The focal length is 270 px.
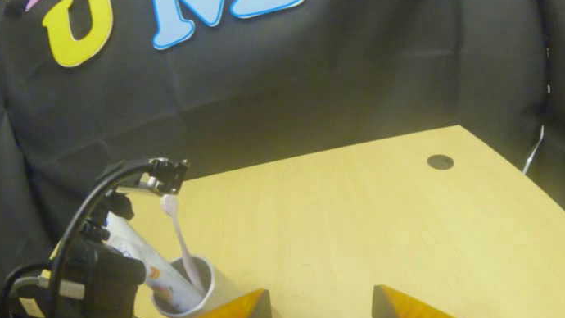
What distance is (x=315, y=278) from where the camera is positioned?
30.3cm

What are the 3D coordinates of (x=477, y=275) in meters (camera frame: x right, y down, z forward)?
(0.227, 0.154, 0.218)

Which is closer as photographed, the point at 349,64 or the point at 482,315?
the point at 482,315

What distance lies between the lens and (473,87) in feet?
1.443

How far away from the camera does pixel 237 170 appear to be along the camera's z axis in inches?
24.74

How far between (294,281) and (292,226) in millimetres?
114

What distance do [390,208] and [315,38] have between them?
380 millimetres

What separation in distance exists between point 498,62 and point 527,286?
19.48 inches

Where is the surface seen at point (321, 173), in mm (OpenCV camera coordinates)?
(77, 32, 519)

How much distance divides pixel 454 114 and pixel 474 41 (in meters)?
0.201

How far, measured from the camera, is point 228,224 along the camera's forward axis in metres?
0.452

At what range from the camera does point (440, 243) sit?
11.13 inches

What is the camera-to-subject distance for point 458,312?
0.190 meters

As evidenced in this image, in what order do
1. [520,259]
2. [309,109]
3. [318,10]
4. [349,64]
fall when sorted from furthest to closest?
[309,109]
[349,64]
[318,10]
[520,259]

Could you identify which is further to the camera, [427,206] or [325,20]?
[325,20]

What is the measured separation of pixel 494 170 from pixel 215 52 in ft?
1.994

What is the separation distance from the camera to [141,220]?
527 mm

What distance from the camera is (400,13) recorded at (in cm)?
40.5

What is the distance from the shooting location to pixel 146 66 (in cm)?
54.0

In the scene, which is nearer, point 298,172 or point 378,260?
point 378,260

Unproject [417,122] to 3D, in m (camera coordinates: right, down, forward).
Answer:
(0.297, -0.098, 0.530)

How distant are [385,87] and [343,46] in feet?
0.425

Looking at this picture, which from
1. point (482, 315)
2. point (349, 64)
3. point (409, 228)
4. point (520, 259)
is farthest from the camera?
point (349, 64)
